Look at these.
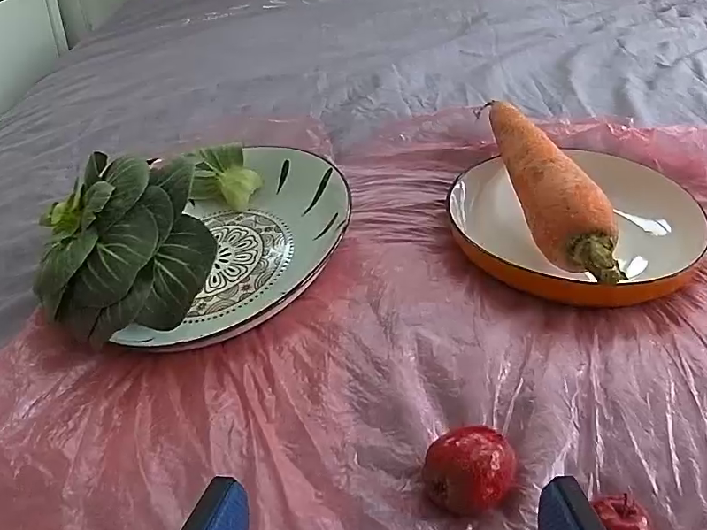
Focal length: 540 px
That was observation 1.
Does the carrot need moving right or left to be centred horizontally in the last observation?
left

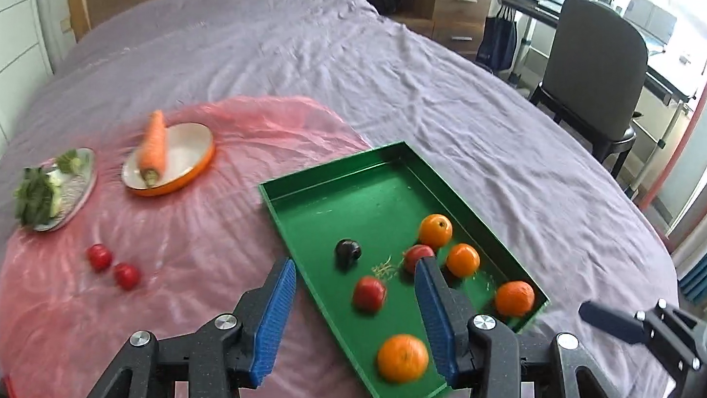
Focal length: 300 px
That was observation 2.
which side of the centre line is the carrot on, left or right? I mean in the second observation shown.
left

